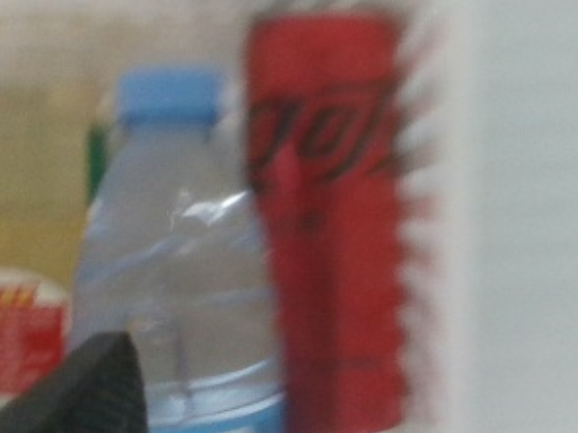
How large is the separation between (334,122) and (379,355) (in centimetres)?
8.1

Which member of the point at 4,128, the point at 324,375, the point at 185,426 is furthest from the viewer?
the point at 4,128

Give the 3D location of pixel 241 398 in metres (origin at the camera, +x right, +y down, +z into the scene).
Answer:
(-0.012, 0.049, 0.244)

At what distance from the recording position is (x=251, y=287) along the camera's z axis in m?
0.251

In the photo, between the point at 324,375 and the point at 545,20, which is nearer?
the point at 324,375

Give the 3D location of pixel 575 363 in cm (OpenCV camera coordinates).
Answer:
(11.5, 5.9, 35.2)

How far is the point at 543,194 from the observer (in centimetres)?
35.6

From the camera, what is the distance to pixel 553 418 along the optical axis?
352 millimetres

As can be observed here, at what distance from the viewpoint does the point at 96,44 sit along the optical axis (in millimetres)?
342

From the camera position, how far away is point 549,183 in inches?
14.03

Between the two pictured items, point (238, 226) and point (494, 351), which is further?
point (494, 351)

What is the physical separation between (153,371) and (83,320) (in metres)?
0.024

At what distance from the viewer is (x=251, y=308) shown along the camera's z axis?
25.0cm

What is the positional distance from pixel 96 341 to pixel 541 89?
0.281m

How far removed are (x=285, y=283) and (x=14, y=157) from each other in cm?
11.5

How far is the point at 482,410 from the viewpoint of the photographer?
35.6 centimetres

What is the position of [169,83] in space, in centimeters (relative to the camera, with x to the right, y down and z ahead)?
(-3.3, -3.8, 25.3)

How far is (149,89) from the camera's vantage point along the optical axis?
9.99 inches

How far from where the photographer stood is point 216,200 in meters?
0.252

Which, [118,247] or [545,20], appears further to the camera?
[545,20]

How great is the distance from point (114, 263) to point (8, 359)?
0.256 feet

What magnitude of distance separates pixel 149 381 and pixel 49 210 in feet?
0.381

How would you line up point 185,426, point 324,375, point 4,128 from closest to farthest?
point 185,426 → point 324,375 → point 4,128
